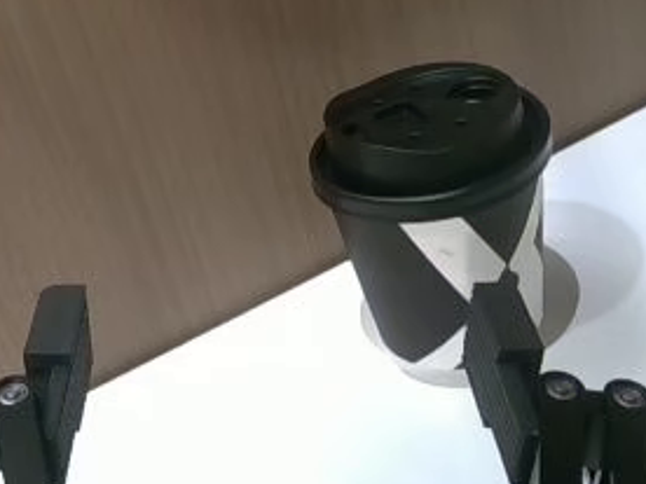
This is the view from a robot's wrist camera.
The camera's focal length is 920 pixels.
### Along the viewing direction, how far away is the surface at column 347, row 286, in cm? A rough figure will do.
44 cm.

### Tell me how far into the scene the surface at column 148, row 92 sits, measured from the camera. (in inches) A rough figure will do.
15 in.

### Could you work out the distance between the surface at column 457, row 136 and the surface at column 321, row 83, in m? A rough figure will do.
0.12 m.

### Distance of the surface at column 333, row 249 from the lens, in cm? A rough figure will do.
46 cm.

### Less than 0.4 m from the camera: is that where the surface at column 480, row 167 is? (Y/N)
Y.

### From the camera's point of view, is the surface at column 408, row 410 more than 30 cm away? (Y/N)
Y.

